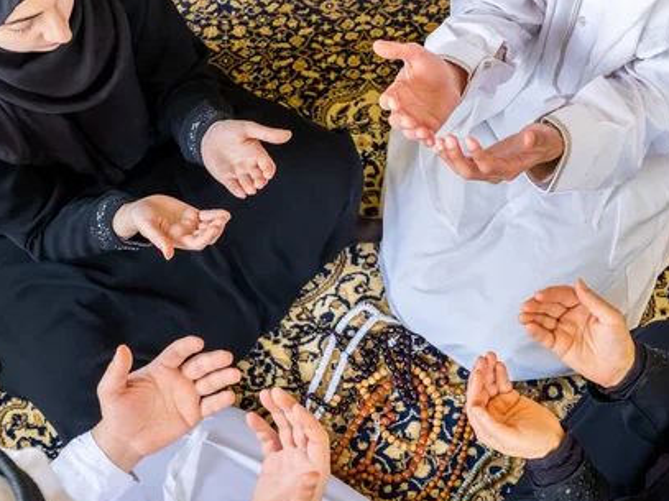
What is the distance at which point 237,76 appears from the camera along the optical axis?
187 centimetres

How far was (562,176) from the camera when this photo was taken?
1.13 metres

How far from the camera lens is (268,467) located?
1.03m

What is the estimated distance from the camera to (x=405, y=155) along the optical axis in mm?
1497

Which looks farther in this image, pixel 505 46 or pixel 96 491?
pixel 505 46

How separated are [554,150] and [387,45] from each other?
0.91ft

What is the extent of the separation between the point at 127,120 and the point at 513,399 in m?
0.78

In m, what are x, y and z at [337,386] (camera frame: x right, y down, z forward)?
(0.01, 0.27, 1.55)

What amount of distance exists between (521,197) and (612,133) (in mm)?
238

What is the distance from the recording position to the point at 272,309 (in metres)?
1.47

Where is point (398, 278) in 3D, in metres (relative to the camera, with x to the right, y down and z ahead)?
(0.12, 0.05, 1.47)

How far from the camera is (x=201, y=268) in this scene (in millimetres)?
1385

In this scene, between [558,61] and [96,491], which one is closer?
[96,491]

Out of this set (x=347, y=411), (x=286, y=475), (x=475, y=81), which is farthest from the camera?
(x=347, y=411)

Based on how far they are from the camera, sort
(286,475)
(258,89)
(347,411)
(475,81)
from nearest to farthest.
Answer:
1. (286,475)
2. (475,81)
3. (347,411)
4. (258,89)

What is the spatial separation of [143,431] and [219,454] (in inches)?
7.8

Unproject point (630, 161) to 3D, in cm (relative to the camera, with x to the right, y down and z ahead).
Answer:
(44, -13, 118)

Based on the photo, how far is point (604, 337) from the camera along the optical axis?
3.54 feet

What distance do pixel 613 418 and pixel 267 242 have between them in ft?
2.13

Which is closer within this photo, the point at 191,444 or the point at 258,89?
the point at 191,444

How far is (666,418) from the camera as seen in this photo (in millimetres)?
1078

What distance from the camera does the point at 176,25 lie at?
1.43 metres

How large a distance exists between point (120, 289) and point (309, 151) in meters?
0.41
